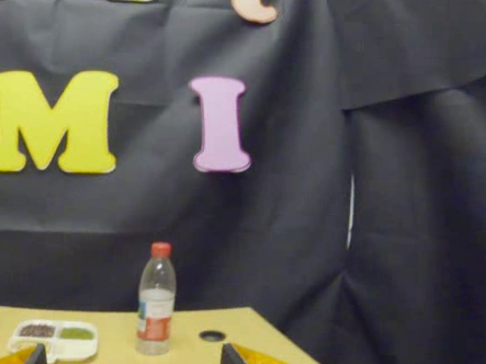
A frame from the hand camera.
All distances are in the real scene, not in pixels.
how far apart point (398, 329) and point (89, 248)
0.892 meters
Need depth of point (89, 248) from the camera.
0.853 meters
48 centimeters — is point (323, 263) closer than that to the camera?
no
